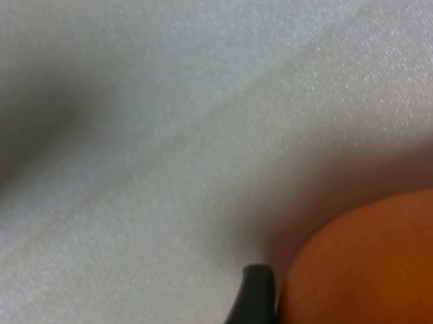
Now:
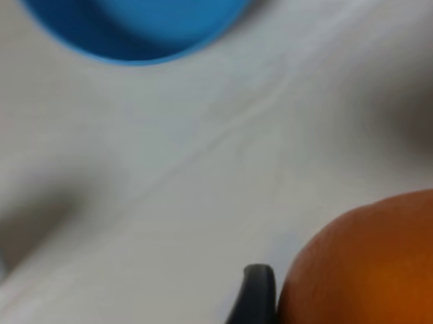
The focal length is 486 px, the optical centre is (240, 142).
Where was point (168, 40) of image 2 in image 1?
out of view
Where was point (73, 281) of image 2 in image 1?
[49, 299]
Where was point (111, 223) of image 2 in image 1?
[125, 193]
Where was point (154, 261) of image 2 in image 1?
[212, 272]
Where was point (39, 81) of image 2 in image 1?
out of view
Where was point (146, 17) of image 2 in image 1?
out of view
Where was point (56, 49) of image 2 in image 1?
out of view
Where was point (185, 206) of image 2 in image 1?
[282, 167]
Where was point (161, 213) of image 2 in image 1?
[232, 179]
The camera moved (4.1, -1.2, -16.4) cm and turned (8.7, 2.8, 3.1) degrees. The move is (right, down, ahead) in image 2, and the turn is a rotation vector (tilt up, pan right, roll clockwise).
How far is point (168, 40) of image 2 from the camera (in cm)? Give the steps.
In image 1: out of view, so can't triangulate
Depth by eye ≈ 28.4 cm
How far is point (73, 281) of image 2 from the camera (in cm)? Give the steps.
In image 1: (49, 299)
Lens distortion: small
With the camera's turn undone = (49, 299) rotated by (-8.7, -2.8, -3.1) degrees = (19, 402)
Shift in y = 402 - 281 = 121 px
Pixels from centre = 402 - 142 = 260 px
Depth = (focal length · move down - pixels from centre · move ahead) / shift = (486 · (-1.2) - 260 · (-16.4)) / 121 = (-583.2 - (-4264)) / 121 = 3680.8 / 121 = 30.4 cm
